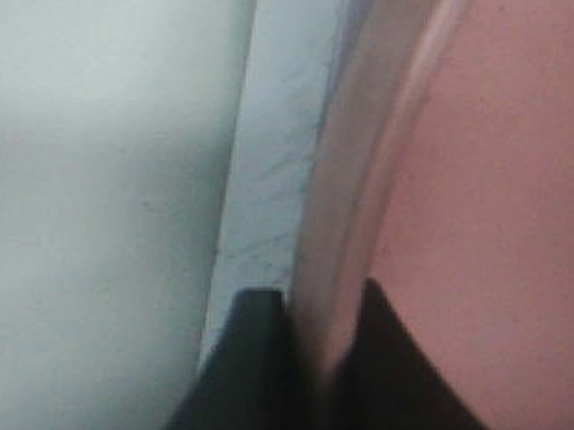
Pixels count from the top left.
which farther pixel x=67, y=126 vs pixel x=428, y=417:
pixel x=67, y=126
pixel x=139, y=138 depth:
0.193 m
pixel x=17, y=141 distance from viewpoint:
0.180 m
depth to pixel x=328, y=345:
0.099 m
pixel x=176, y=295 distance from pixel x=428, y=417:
0.125 m
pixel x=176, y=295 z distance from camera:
0.208 m
